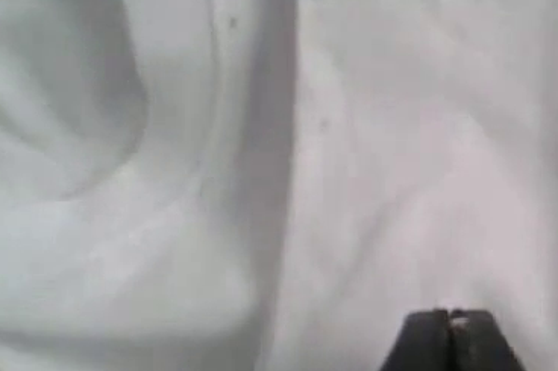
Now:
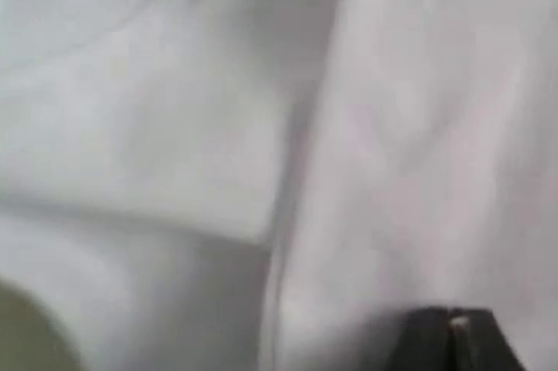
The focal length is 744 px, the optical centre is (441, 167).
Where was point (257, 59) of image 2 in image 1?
[231, 263]
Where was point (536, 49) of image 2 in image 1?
[424, 226]
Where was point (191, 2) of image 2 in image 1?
[184, 231]
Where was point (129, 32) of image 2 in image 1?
[144, 258]
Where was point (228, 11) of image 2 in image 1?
[209, 233]
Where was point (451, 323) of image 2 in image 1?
on the gripper
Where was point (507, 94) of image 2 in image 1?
[409, 261]
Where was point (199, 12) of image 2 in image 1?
[190, 237]
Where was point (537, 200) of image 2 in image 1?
hidden
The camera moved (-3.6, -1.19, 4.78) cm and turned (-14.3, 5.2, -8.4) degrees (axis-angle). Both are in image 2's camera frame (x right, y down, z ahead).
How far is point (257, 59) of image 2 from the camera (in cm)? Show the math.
Match in image 1: (231, 263)
Lens distortion: small
With the camera's turn undone = (231, 263) rotated by (14.3, -5.2, 8.4) degrees = (156, 39)
Shift in x = 156 - 257 = -101 px
Pixels from centre = 156 - 441 = -285 px
Depth = (focal length * move right - pixels from centre * move ahead) / shift = (744 * (-3.6) - (-285) * 4.78) / (-101) = (-2678.4 - (-1362.3)) / (-101) = -1316.1 / (-101) = 13.0 cm
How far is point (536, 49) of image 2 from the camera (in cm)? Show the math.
Match in image 1: (424, 226)
Lens distortion: small
With the camera's turn undone = (424, 226) rotated by (14.3, -5.2, 8.4) degrees = (361, 31)
Shift in x = 361 - 536 = -175 px
Pixels from centre = 361 - 441 = -80 px
Depth = (focal length * move right - pixels from centre * move ahead) / shift = (744 * (-3.6) - (-80) * 4.78) / (-175) = (-2678.4 - (-382.4)) / (-175) = -2296 / (-175) = 13.1 cm
